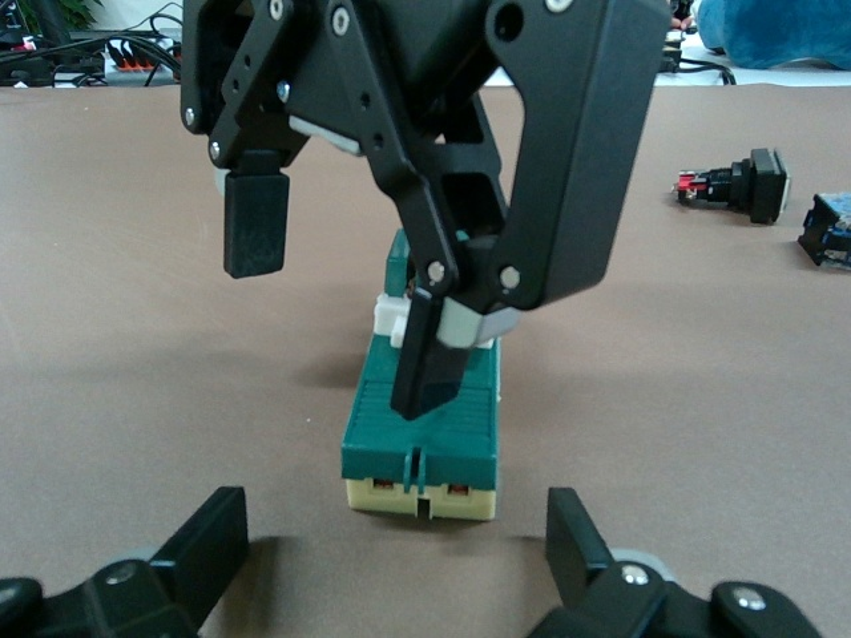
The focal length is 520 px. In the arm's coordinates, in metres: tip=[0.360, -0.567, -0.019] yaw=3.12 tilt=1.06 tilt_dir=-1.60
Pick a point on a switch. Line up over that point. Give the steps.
Switch: pixel (423, 432)
Where the gripper would land: (397, 519)
Gap right in the image ≈ 0.010 m
Gap up in the image ≈ 0.003 m
Image right, in the arm's axes = (cos(yaw), sin(yaw)) = (cos(3.12), sin(3.12)) = (-1.000, 0.022)
Image up, in the arm's axes = (-sin(yaw), cos(yaw)) = (-0.022, -1.000)
Move = gap right × image right + gap up × image up = 0.010 × (-1.000, 0.022) + 0.003 × (-0.022, -1.000) = (-0.010, -0.003) m
Goal = tip + move = (0.360, -0.567) + (-0.010, -0.003) = (0.350, -0.570) m
Distance to move = √((-0.010)² + (-0.003)²) = 0.010 m
Lined up to begin with (within 0.02 m)? 0.010 < 0.02, so yes
